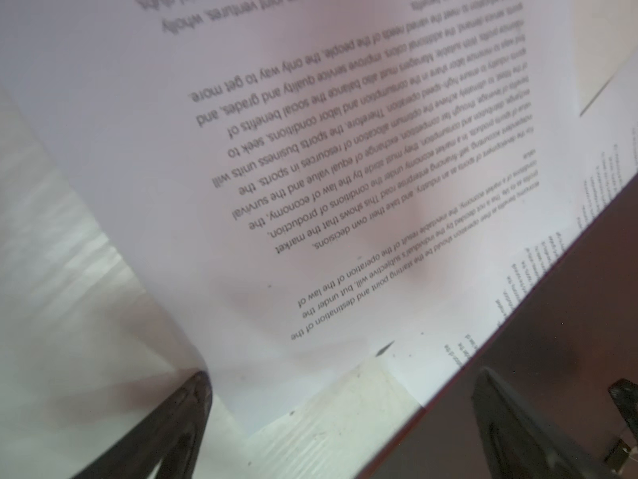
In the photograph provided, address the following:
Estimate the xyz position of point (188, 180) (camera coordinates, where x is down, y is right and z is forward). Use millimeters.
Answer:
(-17, -39, 83)

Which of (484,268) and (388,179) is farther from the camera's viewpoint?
(484,268)

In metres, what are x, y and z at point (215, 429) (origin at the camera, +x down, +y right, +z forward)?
(0.066, -0.038, 0.104)

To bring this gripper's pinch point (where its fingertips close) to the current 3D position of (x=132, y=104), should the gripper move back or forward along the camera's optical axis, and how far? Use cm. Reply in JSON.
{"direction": "back", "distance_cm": 1.9}

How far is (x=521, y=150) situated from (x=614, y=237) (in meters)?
0.12

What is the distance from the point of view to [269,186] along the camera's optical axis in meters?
0.09

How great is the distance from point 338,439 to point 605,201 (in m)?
0.21

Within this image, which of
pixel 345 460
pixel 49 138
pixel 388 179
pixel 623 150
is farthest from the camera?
pixel 623 150

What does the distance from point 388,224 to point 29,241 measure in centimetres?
10.9

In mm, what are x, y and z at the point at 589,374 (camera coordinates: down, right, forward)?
(102, 220, 202)

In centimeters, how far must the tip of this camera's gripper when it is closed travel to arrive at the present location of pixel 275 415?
3.4

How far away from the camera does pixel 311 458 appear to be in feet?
0.40

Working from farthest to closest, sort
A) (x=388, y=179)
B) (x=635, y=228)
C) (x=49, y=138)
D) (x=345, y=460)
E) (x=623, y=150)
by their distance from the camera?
(x=635, y=228), (x=623, y=150), (x=345, y=460), (x=388, y=179), (x=49, y=138)

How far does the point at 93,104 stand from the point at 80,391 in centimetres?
7.8

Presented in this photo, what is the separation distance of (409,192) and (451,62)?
51mm

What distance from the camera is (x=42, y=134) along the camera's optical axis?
0.234 feet

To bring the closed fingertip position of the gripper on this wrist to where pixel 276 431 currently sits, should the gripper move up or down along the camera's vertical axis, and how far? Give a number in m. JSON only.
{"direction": "down", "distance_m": 0.025}

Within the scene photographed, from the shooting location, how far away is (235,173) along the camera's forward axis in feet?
0.28

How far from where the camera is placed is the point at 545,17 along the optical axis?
0.11 metres

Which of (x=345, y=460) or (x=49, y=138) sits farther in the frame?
(x=345, y=460)

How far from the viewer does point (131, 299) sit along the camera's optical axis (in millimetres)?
86

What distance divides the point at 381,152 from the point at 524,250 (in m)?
0.11

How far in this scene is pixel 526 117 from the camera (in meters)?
0.12

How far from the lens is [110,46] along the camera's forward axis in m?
0.07

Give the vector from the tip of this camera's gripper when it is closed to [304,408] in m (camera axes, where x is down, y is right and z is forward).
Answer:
(0.017, -0.012, 0.021)

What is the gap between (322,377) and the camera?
11.5cm

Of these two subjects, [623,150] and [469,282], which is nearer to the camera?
[469,282]
